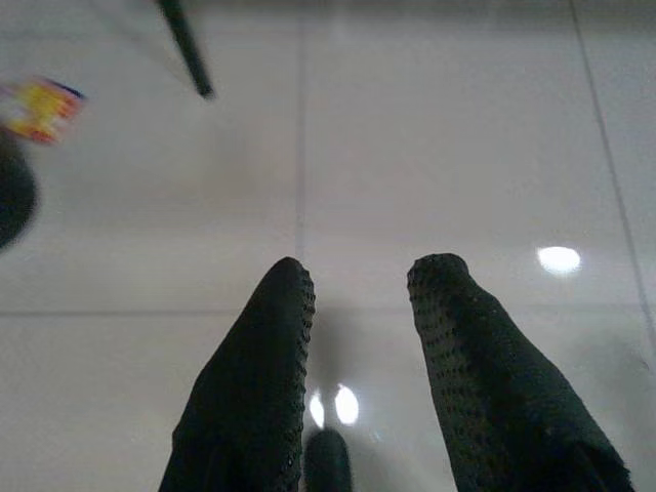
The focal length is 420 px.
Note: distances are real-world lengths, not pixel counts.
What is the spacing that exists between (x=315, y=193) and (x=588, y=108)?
56.4 cm

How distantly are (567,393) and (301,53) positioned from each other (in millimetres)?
884

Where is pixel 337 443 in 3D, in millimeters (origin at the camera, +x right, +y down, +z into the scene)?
(11, 290, 608)

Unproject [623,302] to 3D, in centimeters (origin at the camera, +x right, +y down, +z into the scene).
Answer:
(47.8, 9.5, 67.7)

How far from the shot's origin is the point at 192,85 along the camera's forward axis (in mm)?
810

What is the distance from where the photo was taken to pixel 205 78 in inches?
29.63

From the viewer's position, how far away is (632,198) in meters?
0.74

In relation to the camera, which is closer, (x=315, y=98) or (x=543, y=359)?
(x=543, y=359)

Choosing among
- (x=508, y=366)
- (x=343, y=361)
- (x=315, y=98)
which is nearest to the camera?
(x=508, y=366)

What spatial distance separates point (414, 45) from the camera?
0.85 metres

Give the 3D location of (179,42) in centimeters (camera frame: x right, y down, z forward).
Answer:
(-24.3, -32.7, 67.3)

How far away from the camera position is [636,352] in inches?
25.58

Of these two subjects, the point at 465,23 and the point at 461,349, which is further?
the point at 465,23

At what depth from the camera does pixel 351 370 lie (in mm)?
642

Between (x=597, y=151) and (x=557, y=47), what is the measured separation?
0.798 ft

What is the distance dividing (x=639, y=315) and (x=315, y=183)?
1.886 feet

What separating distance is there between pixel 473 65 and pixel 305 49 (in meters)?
0.34

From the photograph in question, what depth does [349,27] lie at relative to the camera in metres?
0.86

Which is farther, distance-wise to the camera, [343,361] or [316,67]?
[316,67]

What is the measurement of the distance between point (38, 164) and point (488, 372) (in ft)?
2.98

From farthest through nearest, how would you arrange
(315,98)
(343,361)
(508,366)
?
(315,98), (343,361), (508,366)

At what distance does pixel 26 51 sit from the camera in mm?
827

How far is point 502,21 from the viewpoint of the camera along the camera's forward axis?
2.868 ft
